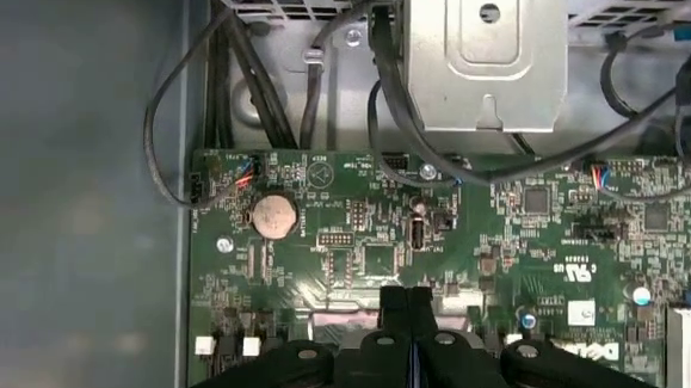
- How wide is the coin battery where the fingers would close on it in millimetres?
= 20
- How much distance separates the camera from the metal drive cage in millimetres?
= 144
